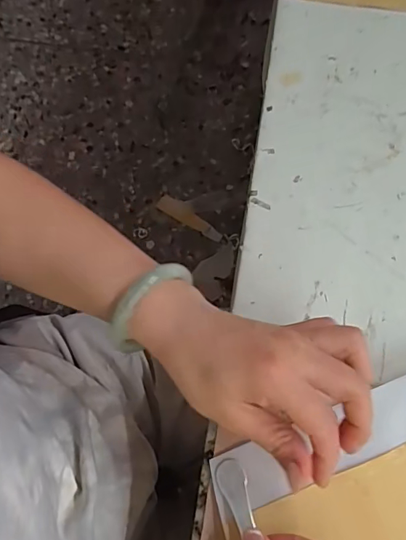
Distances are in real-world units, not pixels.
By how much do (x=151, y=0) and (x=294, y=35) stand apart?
1.175 metres

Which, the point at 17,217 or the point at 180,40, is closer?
the point at 17,217

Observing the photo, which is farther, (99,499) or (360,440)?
(99,499)

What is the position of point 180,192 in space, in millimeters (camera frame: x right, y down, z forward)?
(-54, -198, 1217)

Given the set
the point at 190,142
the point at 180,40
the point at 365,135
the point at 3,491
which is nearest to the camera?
the point at 3,491

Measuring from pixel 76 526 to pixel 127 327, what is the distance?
0.483 ft

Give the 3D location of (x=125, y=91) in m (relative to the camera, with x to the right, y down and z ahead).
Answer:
(-0.205, -0.489, 1.327)

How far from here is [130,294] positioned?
0.929 ft

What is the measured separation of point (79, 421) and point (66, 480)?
4.3 cm

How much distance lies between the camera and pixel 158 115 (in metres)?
1.288

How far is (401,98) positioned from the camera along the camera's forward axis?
40.6 cm

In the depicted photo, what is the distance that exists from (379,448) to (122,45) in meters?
1.385

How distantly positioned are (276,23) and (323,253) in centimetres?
23.5

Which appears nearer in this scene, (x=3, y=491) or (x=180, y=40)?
(x=3, y=491)

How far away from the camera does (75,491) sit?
13.09 inches

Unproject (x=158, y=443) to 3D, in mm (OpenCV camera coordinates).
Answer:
(-42, 170, 442)

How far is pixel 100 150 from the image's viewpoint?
1.295 meters

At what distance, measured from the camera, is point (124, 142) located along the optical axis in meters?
1.296

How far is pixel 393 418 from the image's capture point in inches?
11.26

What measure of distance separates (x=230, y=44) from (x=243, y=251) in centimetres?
118.3

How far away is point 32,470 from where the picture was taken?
9.56 inches

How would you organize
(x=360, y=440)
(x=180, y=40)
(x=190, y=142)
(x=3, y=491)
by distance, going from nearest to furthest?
(x=3, y=491) → (x=360, y=440) → (x=190, y=142) → (x=180, y=40)

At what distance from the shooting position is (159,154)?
125.4 cm
